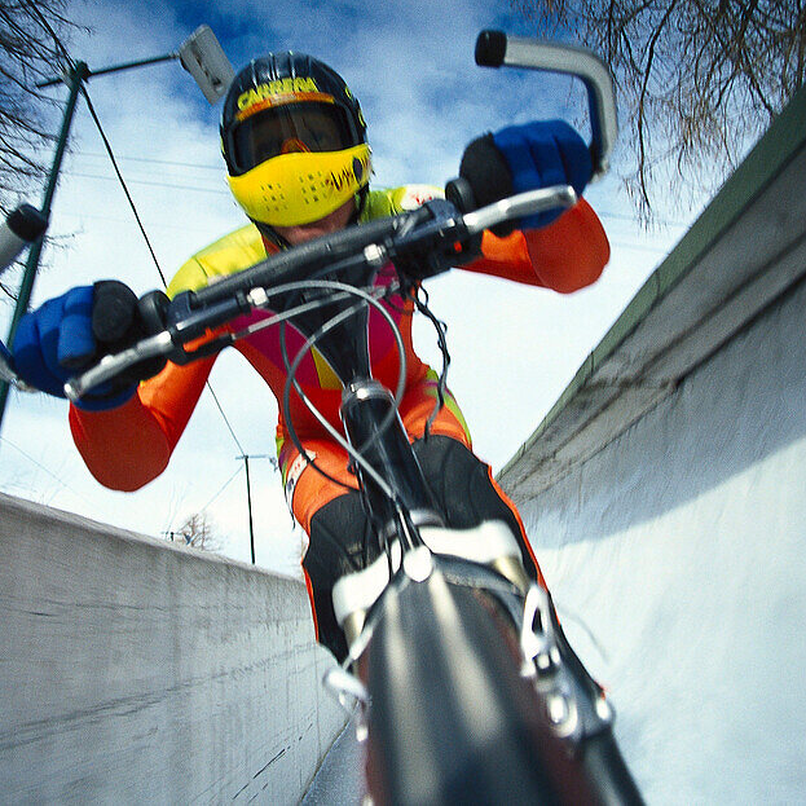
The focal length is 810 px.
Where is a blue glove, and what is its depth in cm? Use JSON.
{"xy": [82, 342], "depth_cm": 73.1}
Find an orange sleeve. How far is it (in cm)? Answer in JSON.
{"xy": [140, 427], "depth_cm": 99.2}
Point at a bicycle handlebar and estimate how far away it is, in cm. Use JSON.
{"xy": [327, 252], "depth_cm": 74.1}
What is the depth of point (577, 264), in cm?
102.1
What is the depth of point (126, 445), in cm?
98.9
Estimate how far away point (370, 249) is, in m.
0.75
